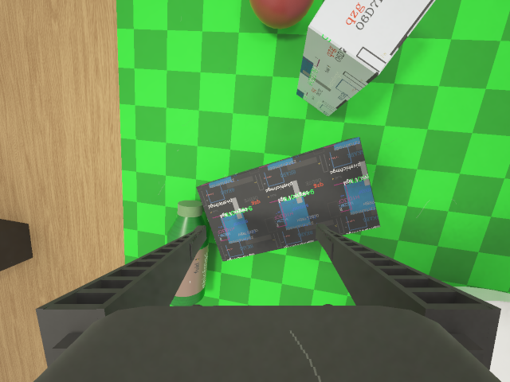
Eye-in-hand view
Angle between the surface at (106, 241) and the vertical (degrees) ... 90
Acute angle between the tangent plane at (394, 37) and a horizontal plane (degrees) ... 0
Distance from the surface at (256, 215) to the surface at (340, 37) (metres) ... 0.172
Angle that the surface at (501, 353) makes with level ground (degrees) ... 32
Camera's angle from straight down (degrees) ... 14
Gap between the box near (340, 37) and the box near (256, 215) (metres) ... 0.031
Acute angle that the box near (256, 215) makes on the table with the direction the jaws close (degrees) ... 16
